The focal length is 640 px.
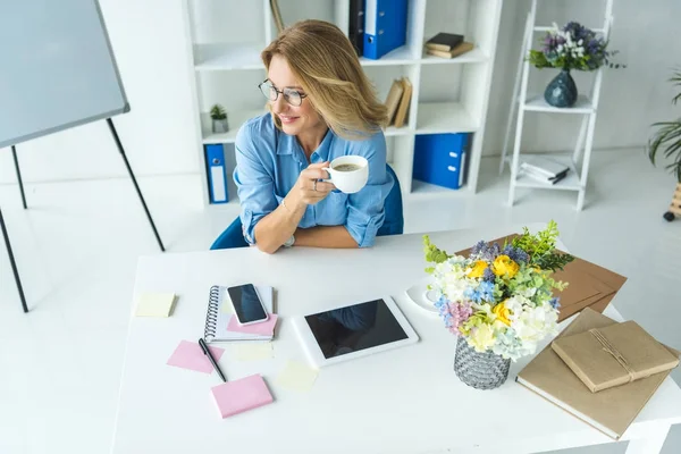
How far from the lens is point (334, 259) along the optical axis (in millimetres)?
1808

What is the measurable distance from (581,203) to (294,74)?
2201 millimetres

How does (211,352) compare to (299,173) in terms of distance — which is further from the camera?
(299,173)

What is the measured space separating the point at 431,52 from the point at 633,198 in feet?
4.48

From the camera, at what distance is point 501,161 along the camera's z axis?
12.2 feet

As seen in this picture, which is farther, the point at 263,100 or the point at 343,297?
the point at 263,100

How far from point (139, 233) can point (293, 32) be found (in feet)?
5.74

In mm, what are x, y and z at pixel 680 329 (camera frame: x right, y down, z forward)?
(1367, 413, 2592)

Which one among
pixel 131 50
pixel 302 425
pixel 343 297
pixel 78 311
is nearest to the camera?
pixel 302 425

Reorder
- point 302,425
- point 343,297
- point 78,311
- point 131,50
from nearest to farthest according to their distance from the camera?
point 302,425 < point 343,297 < point 78,311 < point 131,50

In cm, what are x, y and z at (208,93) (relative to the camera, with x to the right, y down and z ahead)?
(-70, -71, 343)

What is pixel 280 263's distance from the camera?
1.79m

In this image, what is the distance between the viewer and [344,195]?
1866mm

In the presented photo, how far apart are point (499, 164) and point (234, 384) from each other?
278cm

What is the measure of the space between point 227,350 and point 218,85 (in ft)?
7.27

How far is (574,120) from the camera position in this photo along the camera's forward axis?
12.6 feet

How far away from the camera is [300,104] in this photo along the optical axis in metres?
1.71

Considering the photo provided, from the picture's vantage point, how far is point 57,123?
8.41 feet

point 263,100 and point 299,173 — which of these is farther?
point 263,100

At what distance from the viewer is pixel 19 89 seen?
7.98ft

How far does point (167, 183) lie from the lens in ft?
11.6

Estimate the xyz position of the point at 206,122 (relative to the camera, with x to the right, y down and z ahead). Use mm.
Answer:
(-695, -543, 3332)

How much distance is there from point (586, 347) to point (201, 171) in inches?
87.8
